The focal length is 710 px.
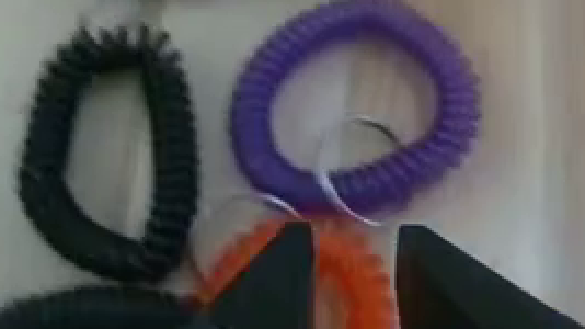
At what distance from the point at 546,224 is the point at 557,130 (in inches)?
0.85

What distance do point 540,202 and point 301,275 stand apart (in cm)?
8.2

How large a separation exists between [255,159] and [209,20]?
38 millimetres

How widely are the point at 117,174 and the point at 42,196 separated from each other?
1.6 centimetres

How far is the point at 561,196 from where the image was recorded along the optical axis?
15.2 centimetres

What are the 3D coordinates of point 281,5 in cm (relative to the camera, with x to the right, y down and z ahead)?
(-0.3, -3.7, 16.5)

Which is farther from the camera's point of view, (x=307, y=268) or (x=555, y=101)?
(x=555, y=101)

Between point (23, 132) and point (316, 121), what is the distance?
65 millimetres

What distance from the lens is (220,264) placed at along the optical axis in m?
0.147

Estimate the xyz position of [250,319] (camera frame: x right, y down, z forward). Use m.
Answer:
(-0.004, 0.016, 0.074)

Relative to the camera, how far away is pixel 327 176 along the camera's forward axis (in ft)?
0.492

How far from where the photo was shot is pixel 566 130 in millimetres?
157

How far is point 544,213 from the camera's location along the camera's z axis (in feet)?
0.496

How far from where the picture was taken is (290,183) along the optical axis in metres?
0.148

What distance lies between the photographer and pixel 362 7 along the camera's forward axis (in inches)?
6.23

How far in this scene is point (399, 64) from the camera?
6.33 inches

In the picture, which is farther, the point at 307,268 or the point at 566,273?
the point at 566,273

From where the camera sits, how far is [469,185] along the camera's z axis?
0.153 m

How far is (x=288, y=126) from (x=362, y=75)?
0.068 ft

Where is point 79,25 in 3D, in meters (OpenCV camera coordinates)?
(-0.049, -0.032, 0.164)
